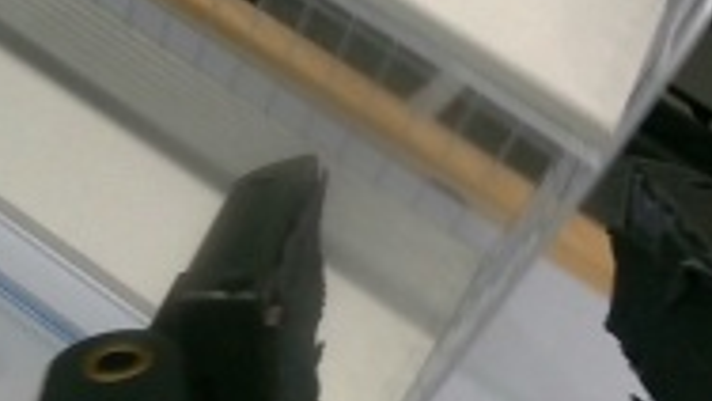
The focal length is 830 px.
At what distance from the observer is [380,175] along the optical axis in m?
0.49

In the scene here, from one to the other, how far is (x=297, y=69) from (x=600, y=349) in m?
0.26

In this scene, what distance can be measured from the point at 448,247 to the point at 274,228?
0.38 meters

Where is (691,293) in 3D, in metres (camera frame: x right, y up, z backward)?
(0.033, -0.009, -0.081)

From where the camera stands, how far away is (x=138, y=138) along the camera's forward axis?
0.43 metres

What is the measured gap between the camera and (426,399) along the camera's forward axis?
1.132 ft

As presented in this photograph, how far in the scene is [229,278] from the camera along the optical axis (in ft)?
0.25

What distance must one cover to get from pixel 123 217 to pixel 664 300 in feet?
1.10

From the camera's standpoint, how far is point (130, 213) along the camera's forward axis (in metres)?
0.40

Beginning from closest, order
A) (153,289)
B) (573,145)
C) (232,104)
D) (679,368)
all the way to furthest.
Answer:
(679,368), (573,145), (153,289), (232,104)

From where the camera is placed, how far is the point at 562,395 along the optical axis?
17.03 inches

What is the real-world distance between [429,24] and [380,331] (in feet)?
0.64

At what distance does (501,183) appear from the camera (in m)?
0.53

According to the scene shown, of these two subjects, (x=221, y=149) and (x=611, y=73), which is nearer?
(x=611, y=73)

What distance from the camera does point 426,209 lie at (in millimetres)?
477

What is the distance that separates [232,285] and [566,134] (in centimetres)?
18.2

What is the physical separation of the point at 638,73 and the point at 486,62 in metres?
0.06

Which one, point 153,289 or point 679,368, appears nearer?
point 679,368

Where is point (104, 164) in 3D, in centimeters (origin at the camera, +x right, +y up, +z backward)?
(-12.3, 1.8, -41.0)

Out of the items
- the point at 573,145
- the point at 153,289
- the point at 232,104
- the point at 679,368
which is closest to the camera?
the point at 679,368

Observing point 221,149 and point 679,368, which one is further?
point 221,149

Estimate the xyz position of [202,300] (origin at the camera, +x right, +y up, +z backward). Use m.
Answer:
(-0.013, -0.009, -0.073)

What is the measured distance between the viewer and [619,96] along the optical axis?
25.0 cm
